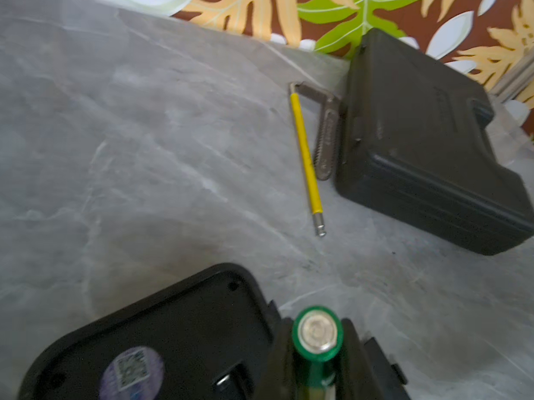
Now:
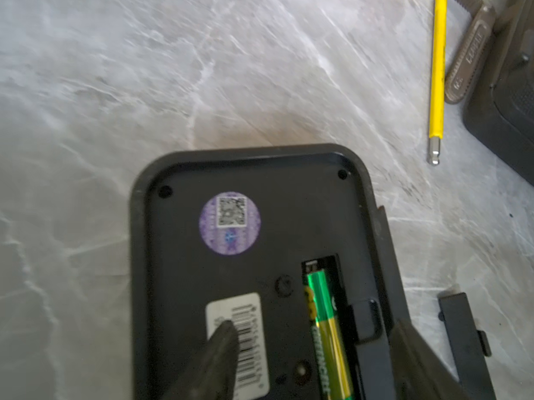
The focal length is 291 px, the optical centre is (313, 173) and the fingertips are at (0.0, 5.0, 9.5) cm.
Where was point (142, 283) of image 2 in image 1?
out of view
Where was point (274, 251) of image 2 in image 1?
[182, 387]
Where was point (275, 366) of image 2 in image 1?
out of view
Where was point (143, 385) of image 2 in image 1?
out of view
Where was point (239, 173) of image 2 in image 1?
[133, 328]
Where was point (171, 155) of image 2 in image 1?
[58, 341]
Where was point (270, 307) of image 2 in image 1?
out of view
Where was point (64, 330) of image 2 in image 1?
out of view
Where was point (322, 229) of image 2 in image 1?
[224, 344]
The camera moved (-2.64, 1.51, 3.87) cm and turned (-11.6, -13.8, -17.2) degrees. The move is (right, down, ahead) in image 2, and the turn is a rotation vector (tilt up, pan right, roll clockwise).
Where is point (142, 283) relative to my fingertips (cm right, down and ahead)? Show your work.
Same point in image 1: out of view, so can't triangulate
Depth ~ 9.9 cm
Right of the camera ~ -5.8 cm
Down from the camera ~ 3.5 cm
Offset = (right, down, depth) - fingertips = (-5.8, 3.5, 9.9) - (0.0, 5.0, 9.5) = (-5.8, -1.5, 0.4) cm
Between the fingers? no
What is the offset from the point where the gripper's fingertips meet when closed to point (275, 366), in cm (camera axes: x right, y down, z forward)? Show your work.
Same point in image 1: out of view, so can't triangulate
Depth ~ 10.6 cm
Right of the camera ~ -1.4 cm
Down from the camera ~ 6.6 cm
Offset = (right, down, depth) - fingertips = (-1.4, 6.6, 10.6) - (0.0, 5.0, 9.5) = (-1.4, 1.6, 1.1) cm
Between the fingers? no
